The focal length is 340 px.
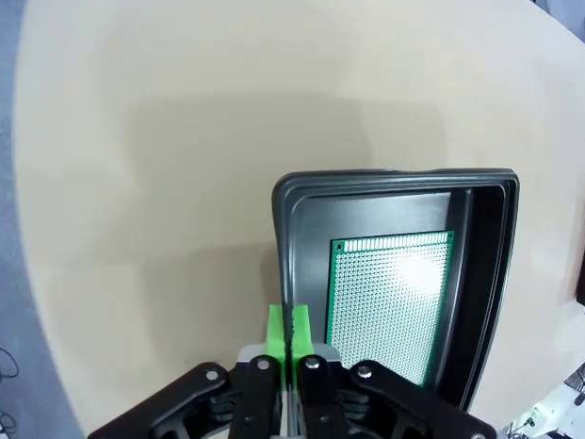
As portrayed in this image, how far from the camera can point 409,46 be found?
0.210 metres

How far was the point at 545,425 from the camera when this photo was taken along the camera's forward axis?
0.597 meters

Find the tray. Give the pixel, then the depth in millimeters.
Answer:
(393, 177), 135 millimeters

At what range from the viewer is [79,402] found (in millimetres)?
183

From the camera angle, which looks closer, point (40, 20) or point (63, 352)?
point (40, 20)

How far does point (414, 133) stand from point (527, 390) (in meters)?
0.461

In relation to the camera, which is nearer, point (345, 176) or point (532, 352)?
point (345, 176)

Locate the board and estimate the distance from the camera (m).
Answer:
(389,301), 0.178 m

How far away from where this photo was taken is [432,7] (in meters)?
0.211

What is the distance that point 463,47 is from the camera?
0.226 m

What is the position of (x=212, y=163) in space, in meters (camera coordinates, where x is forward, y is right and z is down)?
(0.185, -0.045, -0.032)

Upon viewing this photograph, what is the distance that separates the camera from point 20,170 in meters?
0.148

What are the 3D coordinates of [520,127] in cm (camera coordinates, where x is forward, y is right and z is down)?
(26.4, 21.8, -8.8)

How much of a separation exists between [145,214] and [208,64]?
9.2 centimetres

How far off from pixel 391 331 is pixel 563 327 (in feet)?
1.425

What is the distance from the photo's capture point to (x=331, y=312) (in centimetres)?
17.2

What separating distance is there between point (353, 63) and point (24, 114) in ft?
0.667

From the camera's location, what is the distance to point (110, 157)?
0.544ft

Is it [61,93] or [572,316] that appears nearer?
[61,93]
